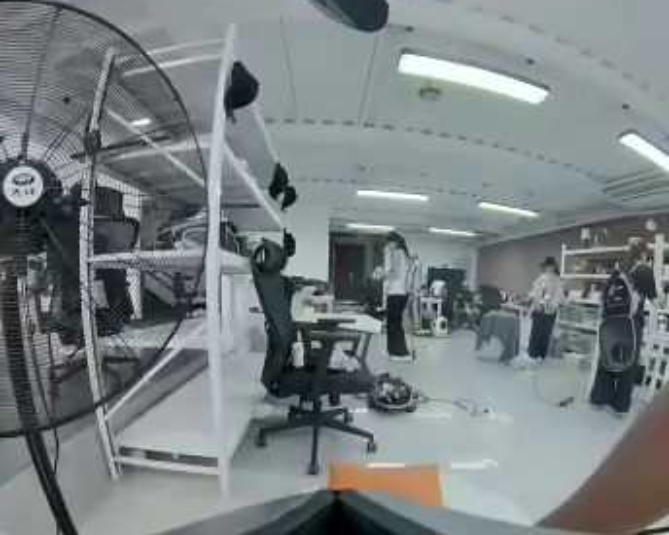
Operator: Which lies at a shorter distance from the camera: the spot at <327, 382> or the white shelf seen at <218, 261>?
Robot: white shelf seen at <218, 261>
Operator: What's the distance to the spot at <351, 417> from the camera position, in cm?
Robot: 185
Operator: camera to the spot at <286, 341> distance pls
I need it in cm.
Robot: 152
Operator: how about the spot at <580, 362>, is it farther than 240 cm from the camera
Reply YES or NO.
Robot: YES
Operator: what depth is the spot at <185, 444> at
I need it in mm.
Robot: 1114
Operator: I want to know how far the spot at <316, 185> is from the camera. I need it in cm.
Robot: 558
